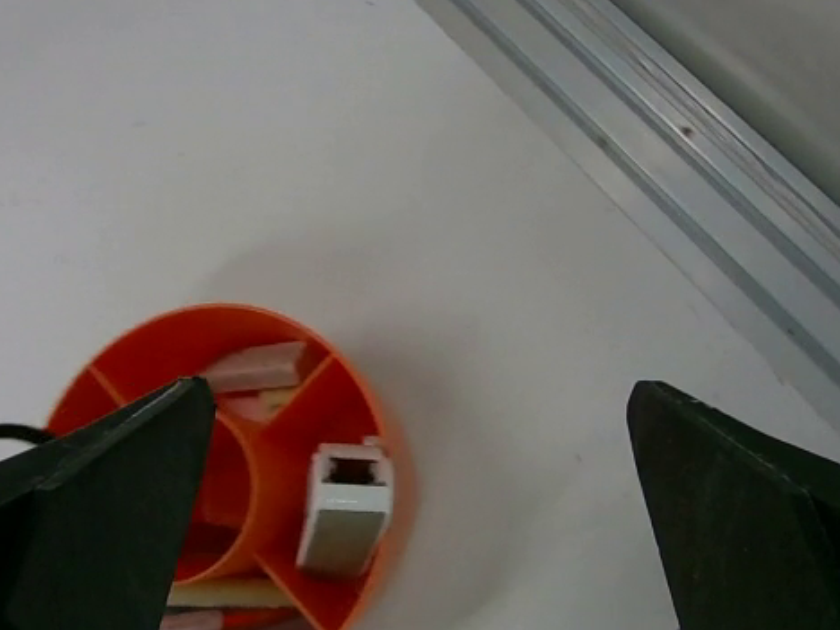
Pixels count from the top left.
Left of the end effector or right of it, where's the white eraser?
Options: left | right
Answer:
left
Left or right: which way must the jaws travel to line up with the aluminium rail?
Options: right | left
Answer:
right
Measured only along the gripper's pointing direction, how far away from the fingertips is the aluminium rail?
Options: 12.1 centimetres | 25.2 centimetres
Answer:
25.2 centimetres
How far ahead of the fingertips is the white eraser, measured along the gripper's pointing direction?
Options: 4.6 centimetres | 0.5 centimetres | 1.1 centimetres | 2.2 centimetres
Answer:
2.2 centimetres
